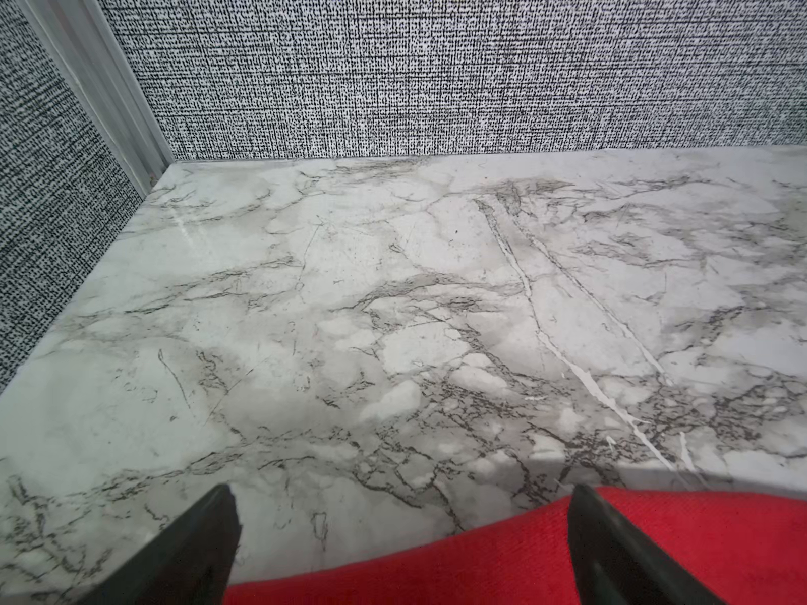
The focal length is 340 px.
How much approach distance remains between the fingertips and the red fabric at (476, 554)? 14 mm
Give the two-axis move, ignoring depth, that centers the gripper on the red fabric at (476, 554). right: 32 mm, down: 51 mm
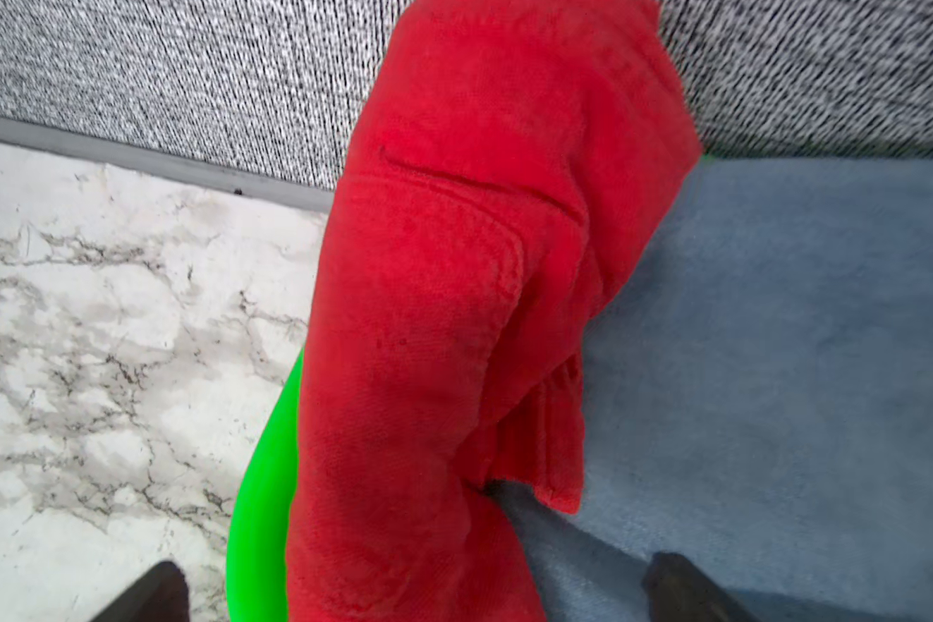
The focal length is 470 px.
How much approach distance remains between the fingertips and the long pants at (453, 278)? 58 mm
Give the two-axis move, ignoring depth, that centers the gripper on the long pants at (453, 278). right: 9 mm, up: 40 mm
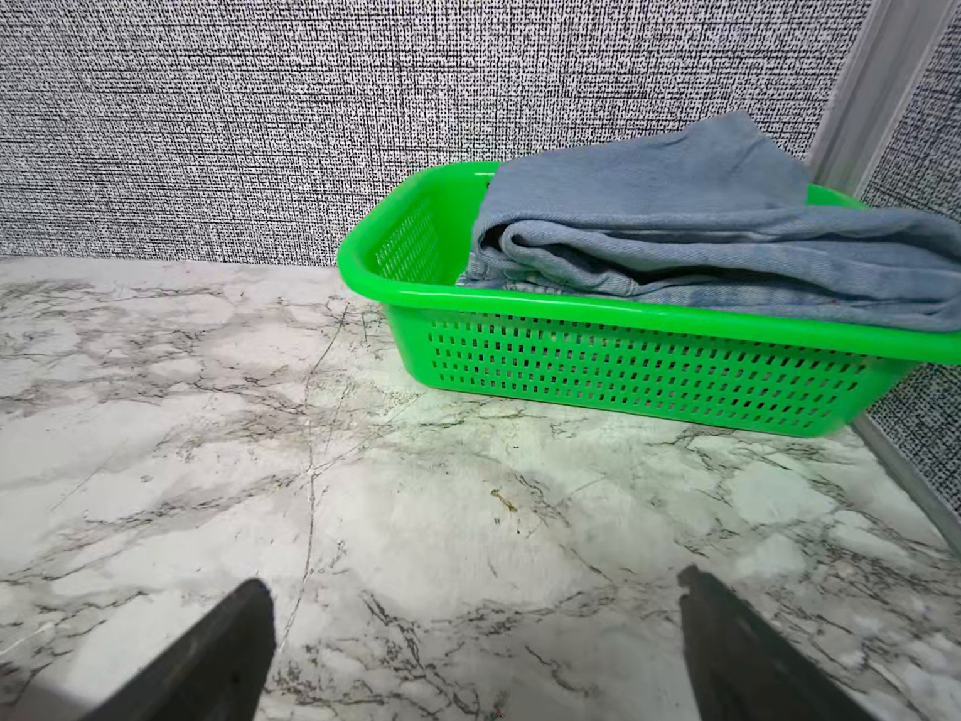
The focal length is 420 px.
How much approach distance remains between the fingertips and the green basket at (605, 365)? 169 mm
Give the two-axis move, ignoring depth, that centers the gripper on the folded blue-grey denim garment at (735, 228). right: 124 mm, up: 52 mm
